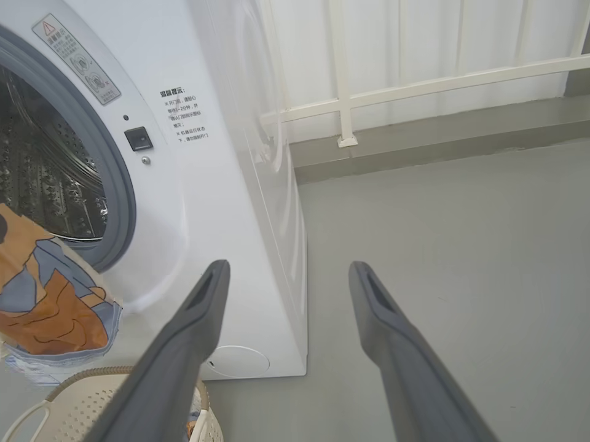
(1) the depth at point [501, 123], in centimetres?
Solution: 96.7 cm
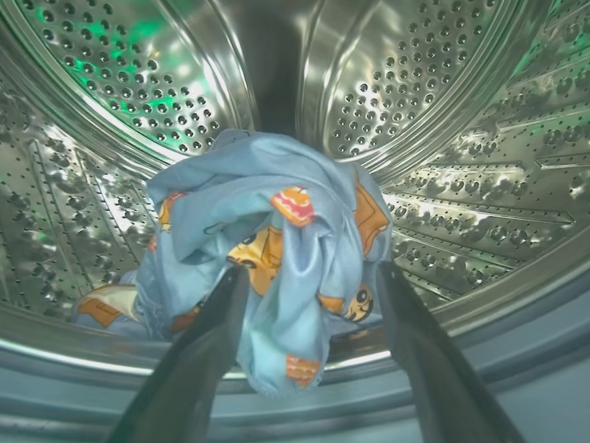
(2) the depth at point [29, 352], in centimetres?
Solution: 14.3 cm
